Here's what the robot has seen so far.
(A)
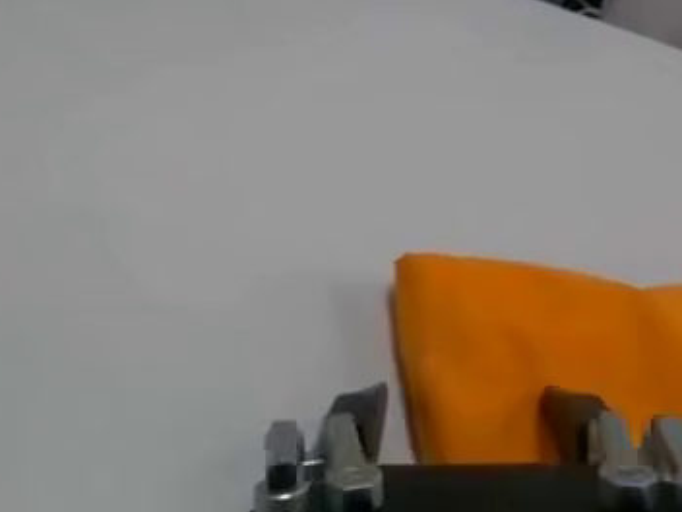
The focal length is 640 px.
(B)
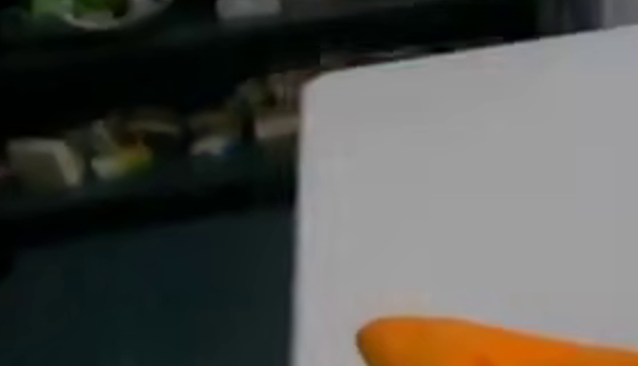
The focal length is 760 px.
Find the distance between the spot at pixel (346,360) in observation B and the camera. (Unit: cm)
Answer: About 37.0 centimeters
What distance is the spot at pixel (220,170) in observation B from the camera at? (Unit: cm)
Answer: About 189.2 centimeters
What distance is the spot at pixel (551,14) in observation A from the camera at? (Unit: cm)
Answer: About 58.2 centimeters
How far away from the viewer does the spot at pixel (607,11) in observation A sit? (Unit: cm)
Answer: About 200.0 centimeters
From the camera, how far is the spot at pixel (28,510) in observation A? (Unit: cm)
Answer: About 18.0 centimeters
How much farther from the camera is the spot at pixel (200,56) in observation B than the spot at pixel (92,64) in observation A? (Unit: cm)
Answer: 161.5 centimeters
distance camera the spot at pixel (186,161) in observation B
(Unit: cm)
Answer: About 194.5 centimeters
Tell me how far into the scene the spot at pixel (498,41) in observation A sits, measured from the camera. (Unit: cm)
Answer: About 49.7 centimeters
